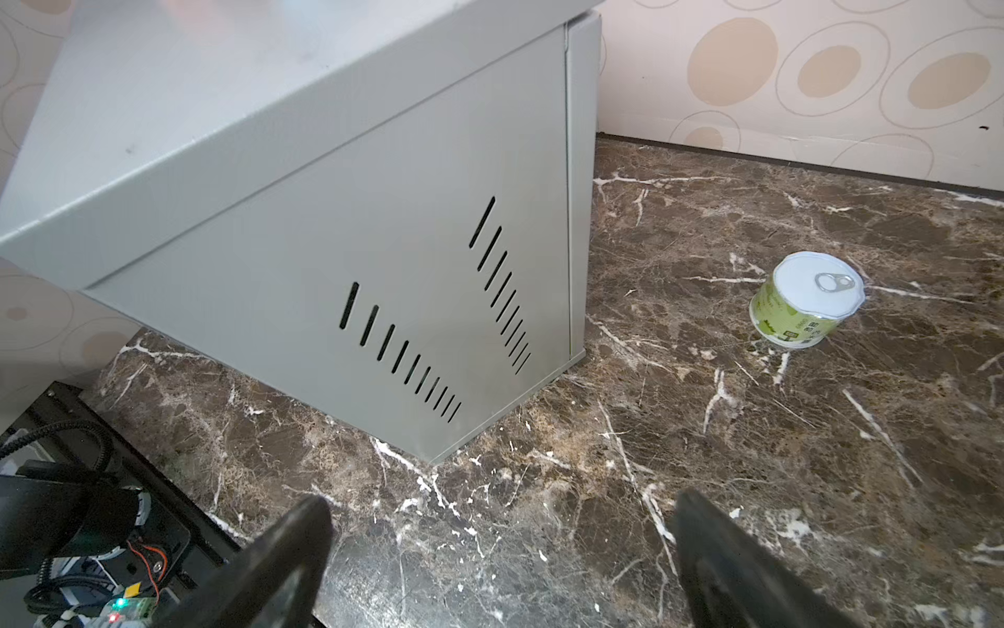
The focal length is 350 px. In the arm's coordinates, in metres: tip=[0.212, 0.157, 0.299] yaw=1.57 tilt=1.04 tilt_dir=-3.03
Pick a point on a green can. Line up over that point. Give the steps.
Green can: at (804, 299)
Going straight down, the gripper lands at: (555, 535)
Error right in the picture ~ 0.263 m
Error up in the picture ~ 0.181 m
Picture right, in the arm's axes = (cos(yaw), sin(yaw)) = (cos(1.57), sin(1.57)) = (0.001, 1.000)
Picture up, in the arm's axes = (-sin(yaw), cos(yaw)) = (-1.000, 0.001)
Move = error right * picture right + error up * picture up = 0.263 * (0.001, 1.000) + 0.181 * (-1.000, 0.001) = (-0.181, 0.263) m
New position = tip + move = (0.212, 0.157) + (-0.181, 0.263) = (0.031, 0.420) m
Distance to move = sqrt((-0.181)**2 + 0.263**2) = 0.319 m
Lined up before moving (within 0.02 m)? 0.319 >= 0.02, so no
